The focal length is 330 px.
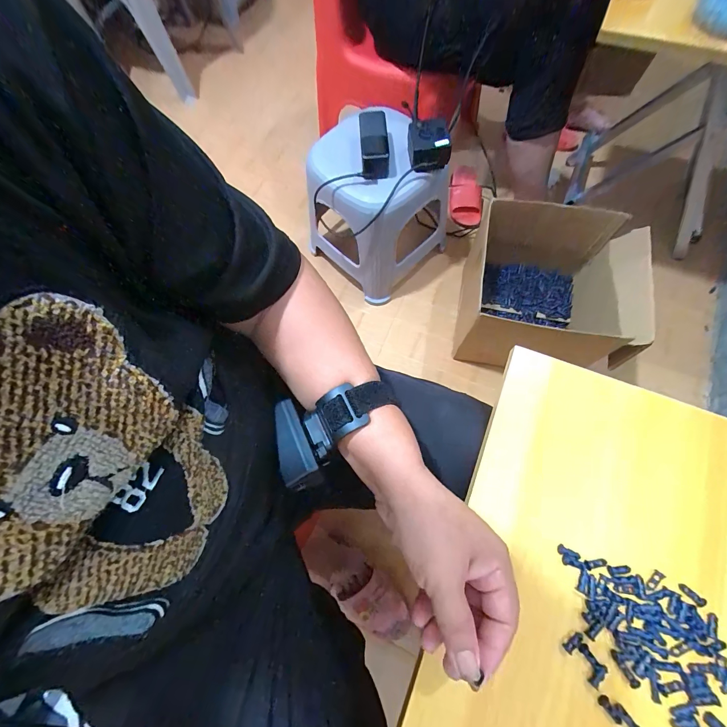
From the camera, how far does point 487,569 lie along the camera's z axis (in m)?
0.209

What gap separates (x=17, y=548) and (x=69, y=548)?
0.021 m

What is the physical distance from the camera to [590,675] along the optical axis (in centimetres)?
23.9

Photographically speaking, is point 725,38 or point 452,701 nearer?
point 452,701

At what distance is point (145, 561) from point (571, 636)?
0.304 metres

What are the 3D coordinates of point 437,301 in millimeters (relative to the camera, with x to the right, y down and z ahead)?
(192, -161, 860)

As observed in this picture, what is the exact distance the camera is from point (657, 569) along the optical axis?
0.847 feet

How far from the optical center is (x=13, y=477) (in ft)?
0.465

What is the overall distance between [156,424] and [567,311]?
949 mm

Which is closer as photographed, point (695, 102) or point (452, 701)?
point (452, 701)

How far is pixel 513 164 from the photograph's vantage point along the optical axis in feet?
2.977

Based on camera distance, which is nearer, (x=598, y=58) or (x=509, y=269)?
(x=598, y=58)

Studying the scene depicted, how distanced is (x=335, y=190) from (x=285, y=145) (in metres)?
0.875

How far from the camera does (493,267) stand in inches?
34.34

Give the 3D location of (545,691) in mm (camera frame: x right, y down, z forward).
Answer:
(132, 238, 239)

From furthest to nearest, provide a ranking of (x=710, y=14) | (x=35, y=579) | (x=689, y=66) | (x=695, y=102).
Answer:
(x=695, y=102) → (x=689, y=66) → (x=710, y=14) → (x=35, y=579)

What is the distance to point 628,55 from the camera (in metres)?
0.537

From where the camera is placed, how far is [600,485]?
27.9cm

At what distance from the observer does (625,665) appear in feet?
0.787

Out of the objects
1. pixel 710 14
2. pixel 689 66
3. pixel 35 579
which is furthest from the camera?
pixel 689 66

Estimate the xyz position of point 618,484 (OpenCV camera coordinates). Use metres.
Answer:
(0.214, 0.102, 0.278)

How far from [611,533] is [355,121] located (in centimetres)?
79.3

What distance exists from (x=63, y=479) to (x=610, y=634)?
0.368 m
